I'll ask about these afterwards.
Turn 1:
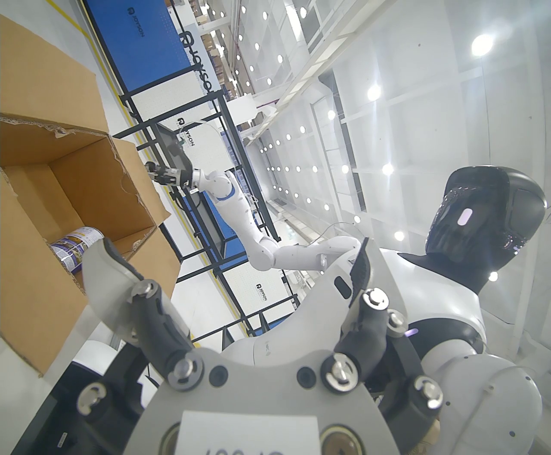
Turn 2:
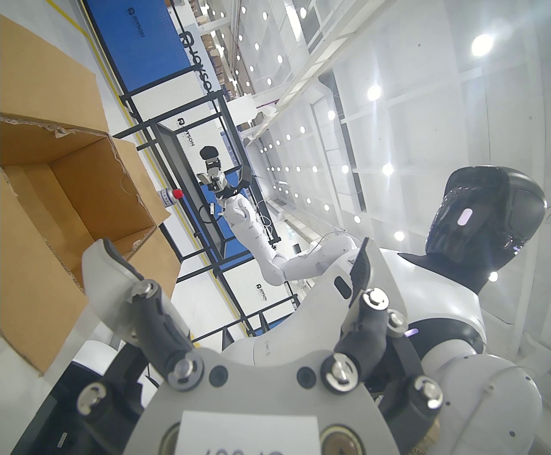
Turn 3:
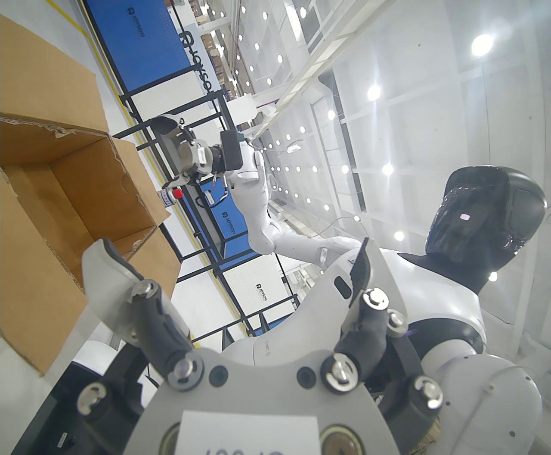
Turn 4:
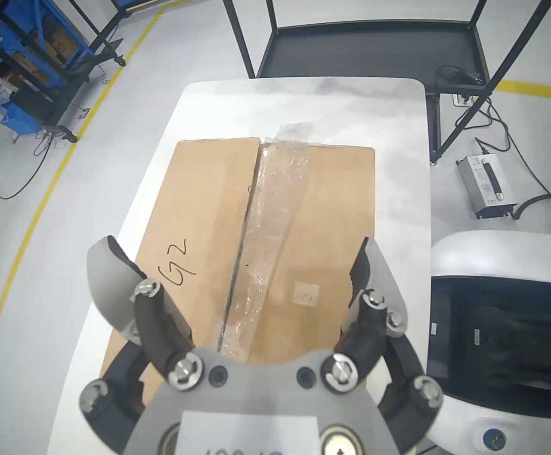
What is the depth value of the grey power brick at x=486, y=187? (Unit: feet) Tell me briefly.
2.5 feet.

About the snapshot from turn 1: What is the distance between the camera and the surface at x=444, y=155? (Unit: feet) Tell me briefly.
It's about 14.2 feet away.

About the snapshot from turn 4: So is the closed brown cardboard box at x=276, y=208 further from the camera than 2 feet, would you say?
no

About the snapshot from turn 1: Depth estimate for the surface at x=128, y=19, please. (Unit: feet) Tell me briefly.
Estimated at 7.7 feet.

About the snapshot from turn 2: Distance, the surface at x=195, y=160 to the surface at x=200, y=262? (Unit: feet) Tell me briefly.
My estimate is 5.2 feet.

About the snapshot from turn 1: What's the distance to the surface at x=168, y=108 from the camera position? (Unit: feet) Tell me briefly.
Its depth is about 8.8 feet.

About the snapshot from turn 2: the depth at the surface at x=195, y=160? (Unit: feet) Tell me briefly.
9.9 feet or so.

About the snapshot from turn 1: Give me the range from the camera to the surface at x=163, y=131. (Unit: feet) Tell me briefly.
I'd estimate 3.3 feet.

